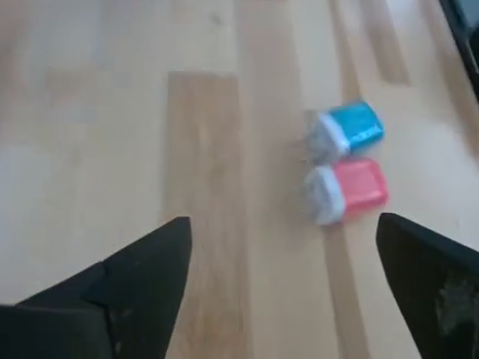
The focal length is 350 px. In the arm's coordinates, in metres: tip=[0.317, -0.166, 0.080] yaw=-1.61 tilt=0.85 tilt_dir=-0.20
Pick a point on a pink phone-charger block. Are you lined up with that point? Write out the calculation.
Pink phone-charger block: pixel (345, 184)
Going straight down, the gripper lands at: (247, 279)
Offset right in the picture ≈ 0.046 m
Offset up in the picture ≈ 0.043 m
Picture right, in the arm's axes = (cos(yaw), sin(yaw)) = (cos(-1.61), sin(-1.61)) = (-0.039, -0.999)
Picture up, in the arm's axes = (-sin(yaw), cos(yaw)) = (0.999, -0.039)
Move = offset right × picture right + offset up × picture up = 0.046 × (-0.039, -0.999) + 0.043 × (0.999, -0.039) = (0.041, -0.048) m
Target = tip + move = (0.317, -0.166) + (0.041, -0.048) = (0.358, -0.214) m
Distance to move = √(0.041² + (-0.048)²) = 0.063 m
Lined up (within 0.02 m)? 0.063 ≥ 0.02, so no
